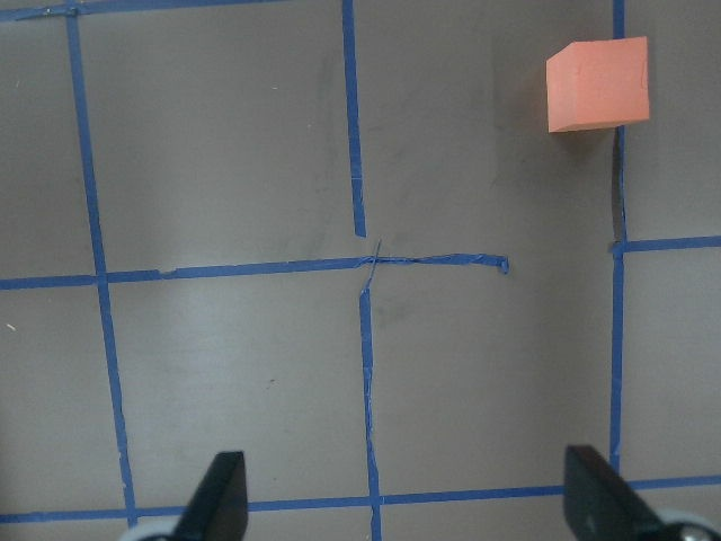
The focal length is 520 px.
The actual distance between the point at (213, 360) and the point at (167, 313) is close to 61 millimetres.
The actual distance between the point at (24, 113) and the point at (234, 399) is close to 321 millimetres.
The actual distance between the point at (703, 82) and the point at (573, 410) is close to 318 millimetres.
